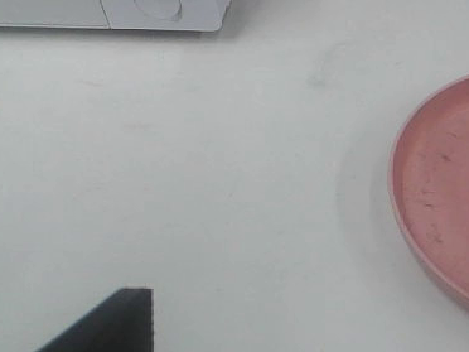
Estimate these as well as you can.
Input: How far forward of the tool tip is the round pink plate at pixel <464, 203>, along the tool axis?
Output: 0.276 metres
